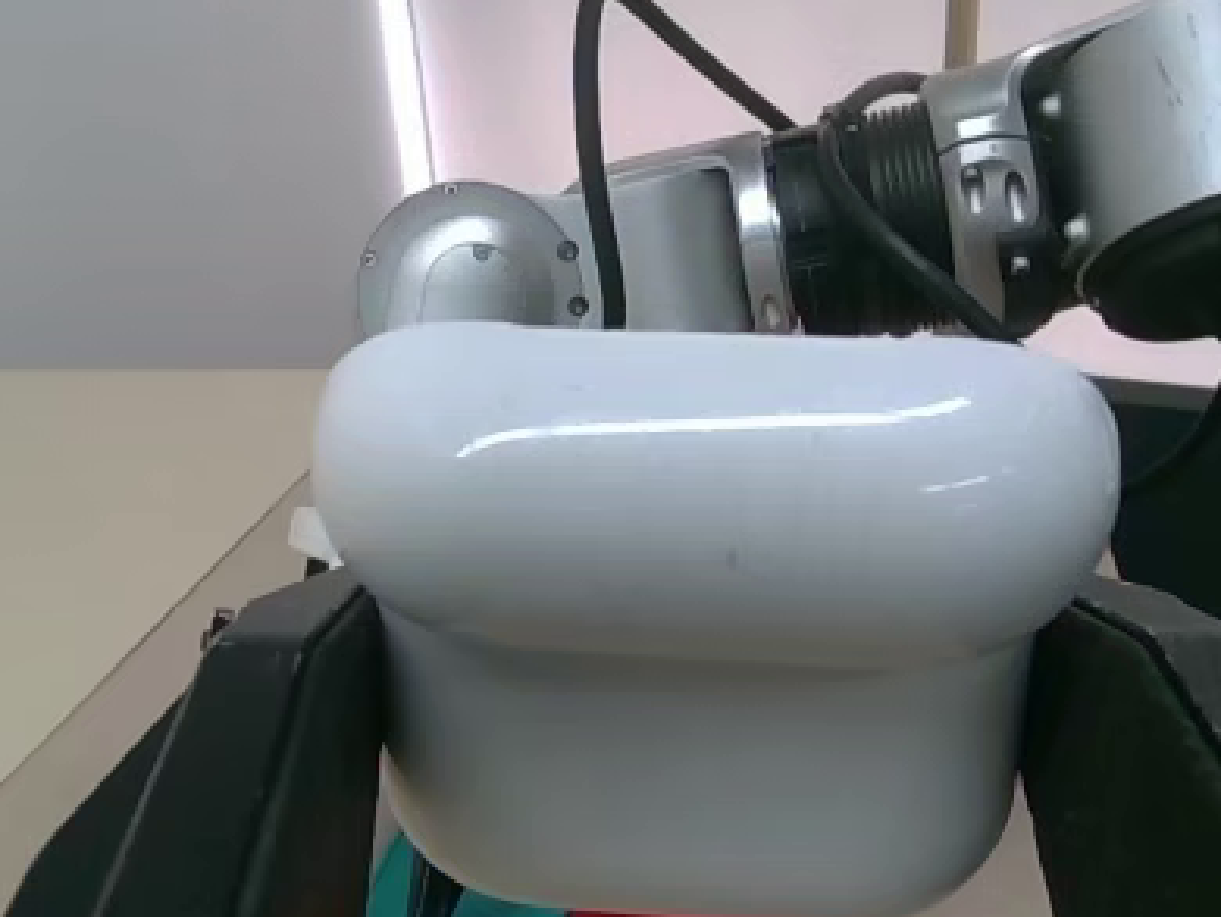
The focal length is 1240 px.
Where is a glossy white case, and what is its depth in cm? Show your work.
Position in the image: (712, 586)
Endpoints: (388, 614), (1032, 635)
Size in the image = √((1032 - 388)² + (635 - 614)²) = 644 px
Real size ≈ 4.4 cm
Distance = focal length × real size / size in the image = 1240 × 4.4 / 644 = 8.5 cm
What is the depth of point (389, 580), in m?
0.083
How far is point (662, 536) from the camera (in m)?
0.078
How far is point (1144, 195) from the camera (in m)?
0.268
